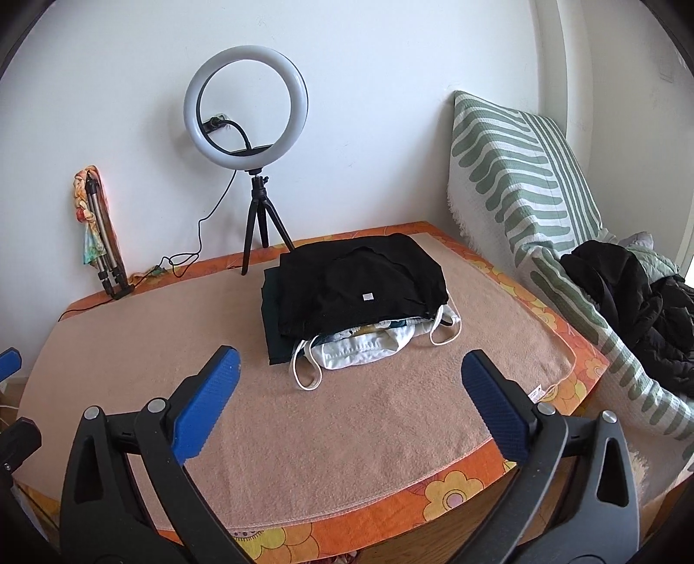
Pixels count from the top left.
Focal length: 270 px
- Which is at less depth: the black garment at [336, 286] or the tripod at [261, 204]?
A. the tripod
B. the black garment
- B
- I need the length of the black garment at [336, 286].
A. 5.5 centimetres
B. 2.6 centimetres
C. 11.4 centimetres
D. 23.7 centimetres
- D
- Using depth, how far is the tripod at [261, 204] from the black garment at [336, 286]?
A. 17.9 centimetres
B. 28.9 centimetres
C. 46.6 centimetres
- B
